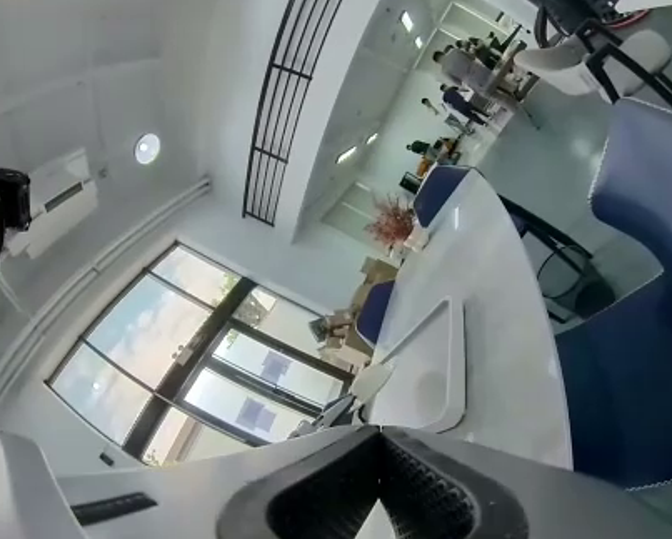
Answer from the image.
What's the distance to the point at (304, 361) from the camera position?
[1] 1728 centimetres [2] 406 centimetres [3] 838 centimetres
=> 2
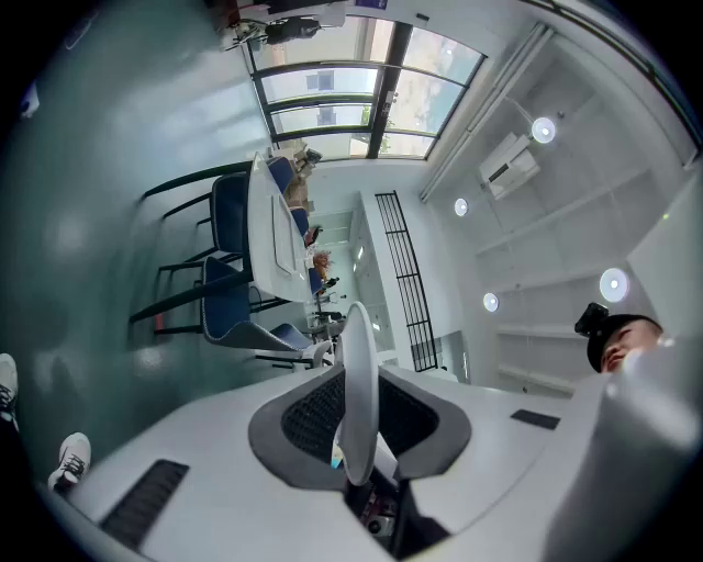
What's the distance to the point at (444, 345) from the camera position?
[1] 259 centimetres [2] 503 centimetres
=> 2
